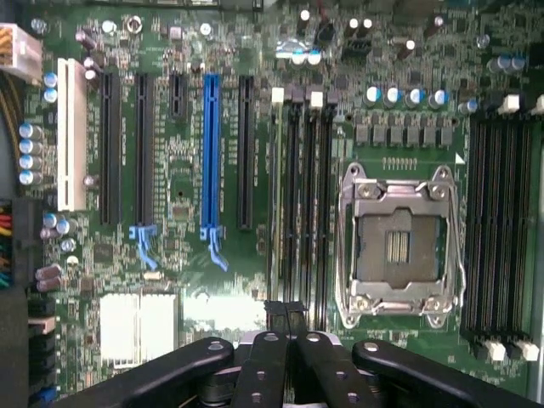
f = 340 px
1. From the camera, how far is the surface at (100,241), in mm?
Maybe 206 mm.
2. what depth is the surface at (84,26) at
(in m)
Maybe 0.200 m.
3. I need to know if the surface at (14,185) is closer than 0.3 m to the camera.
yes
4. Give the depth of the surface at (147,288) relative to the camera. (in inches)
8.2 in, roughly.
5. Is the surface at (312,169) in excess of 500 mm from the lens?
no
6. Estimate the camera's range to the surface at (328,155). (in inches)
Its depth is about 8.1 in.
